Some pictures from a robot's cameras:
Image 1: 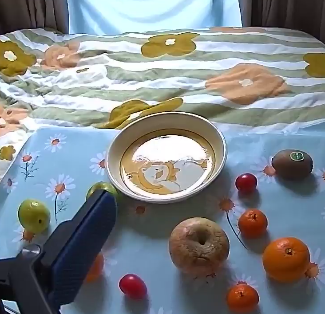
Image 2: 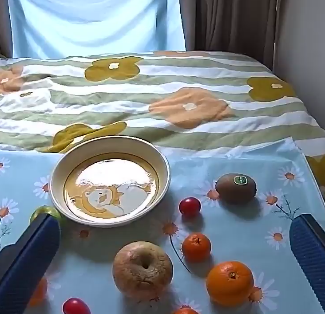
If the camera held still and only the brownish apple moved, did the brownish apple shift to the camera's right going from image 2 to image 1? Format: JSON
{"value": "yes"}

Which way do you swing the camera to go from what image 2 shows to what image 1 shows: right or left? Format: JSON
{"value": "left"}

